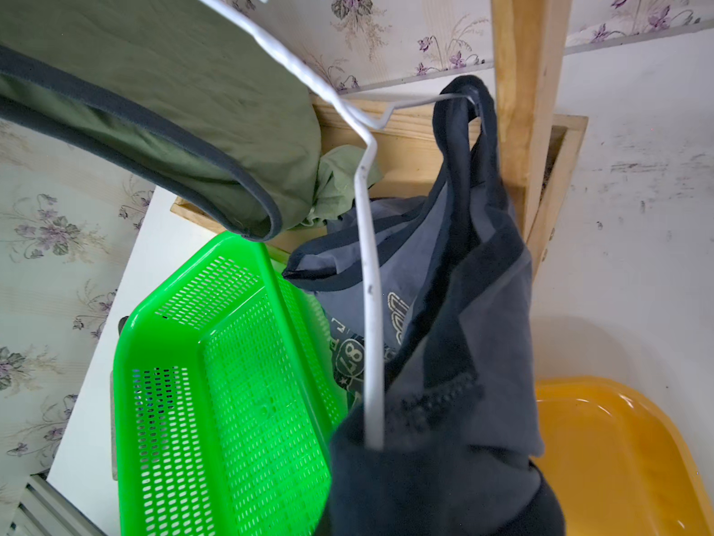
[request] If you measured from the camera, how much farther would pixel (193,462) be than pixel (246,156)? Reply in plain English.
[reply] Measured from the camera, pixel (193,462) sits behind pixel (246,156) by 88 mm.
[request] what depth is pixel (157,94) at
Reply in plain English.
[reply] Pixel (157,94) appears at a camera distance of 294 mm.
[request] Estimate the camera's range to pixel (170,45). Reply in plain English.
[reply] Relative to the camera, pixel (170,45) sits at a depth of 322 mm.
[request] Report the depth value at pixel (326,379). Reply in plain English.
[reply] The distance between the lens and pixel (326,379) is 315 mm.
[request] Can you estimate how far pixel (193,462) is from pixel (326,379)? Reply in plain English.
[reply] Pixel (326,379) and pixel (193,462) are 230 mm apart.
